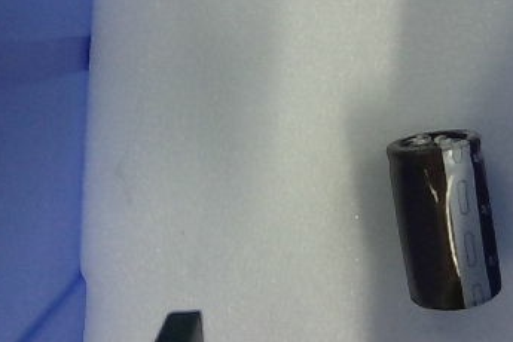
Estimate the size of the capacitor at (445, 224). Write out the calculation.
Actual span: about 6.0 cm
Opposite edges: (431, 133), (458, 308)
Apparent span = sqrt((458 - 431)^2 + (308 - 133)^2) = 177 px
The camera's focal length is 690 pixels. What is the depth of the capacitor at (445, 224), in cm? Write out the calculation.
Distance = focal length * actual span / apparent span = 690 * 6.0 / 177 = 23.4 cm
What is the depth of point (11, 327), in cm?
20.2
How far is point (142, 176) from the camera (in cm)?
24.9
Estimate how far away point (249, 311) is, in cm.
25.4
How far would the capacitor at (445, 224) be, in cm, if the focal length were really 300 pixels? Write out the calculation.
Distance = focal length * actual span / apparent span = 300 * 6.0 / 177 = 10.2 cm
